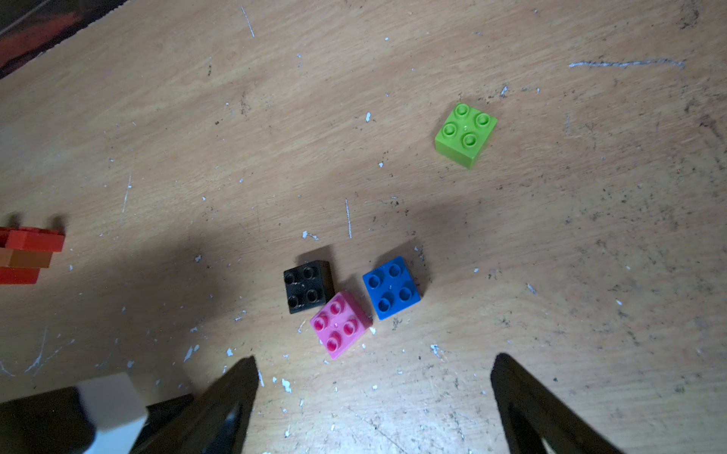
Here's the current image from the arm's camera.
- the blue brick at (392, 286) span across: 0.032 m.
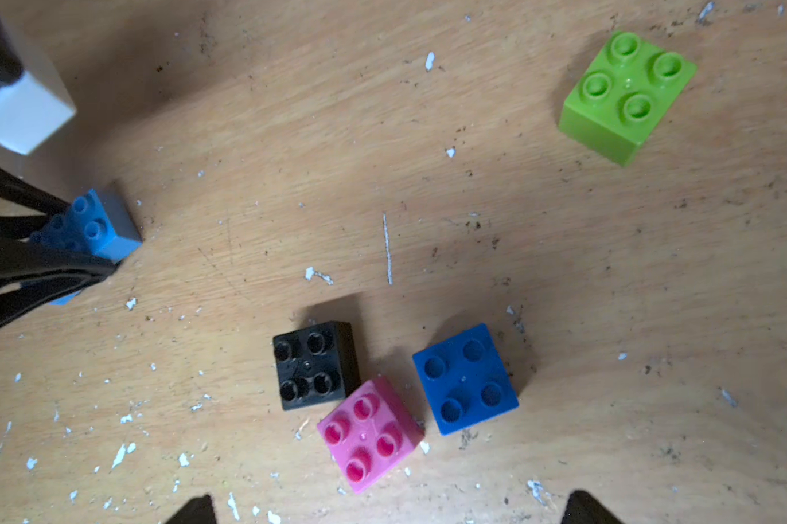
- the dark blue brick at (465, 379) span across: 0.032 m.
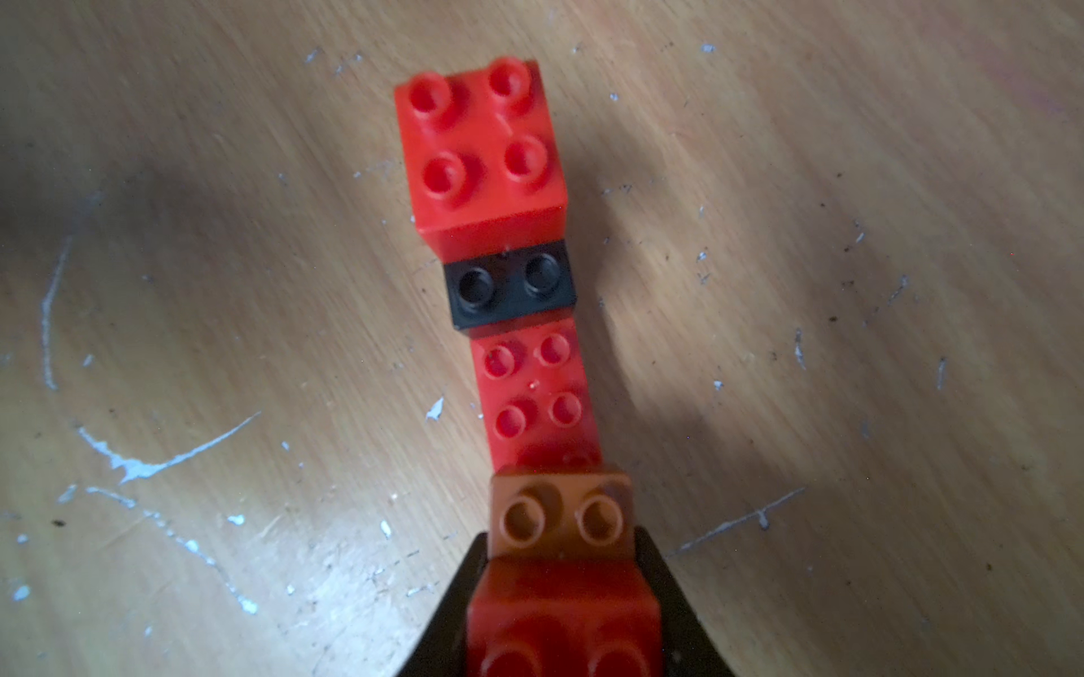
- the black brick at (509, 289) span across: 0.016 m.
